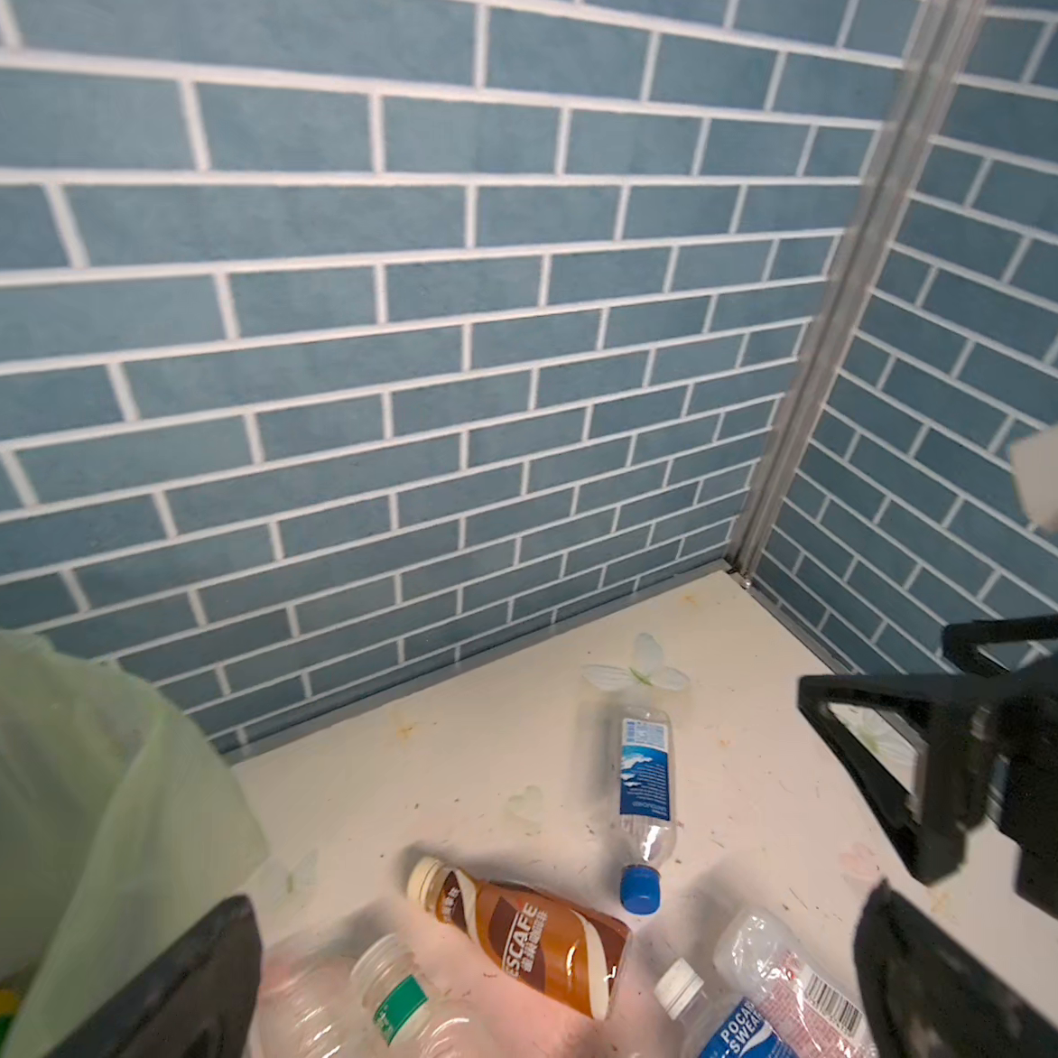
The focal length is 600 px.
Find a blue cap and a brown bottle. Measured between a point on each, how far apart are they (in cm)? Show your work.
Blue cap: at (640, 883), depth ~ 46.9 cm
Brown bottle: at (550, 942), depth ~ 41.3 cm
Difference in the image plane ~ 7.0 cm
Depth difference = 46.9 - 41.3 = 5.6 cm
Total distance = sqrt(difference in the image plane**2 + depth difference**2) = sqrt(7.0**2 + 5.6**2) = 9.0 cm
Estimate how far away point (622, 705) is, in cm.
63.1
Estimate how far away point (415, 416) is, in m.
0.46
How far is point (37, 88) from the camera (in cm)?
26.5
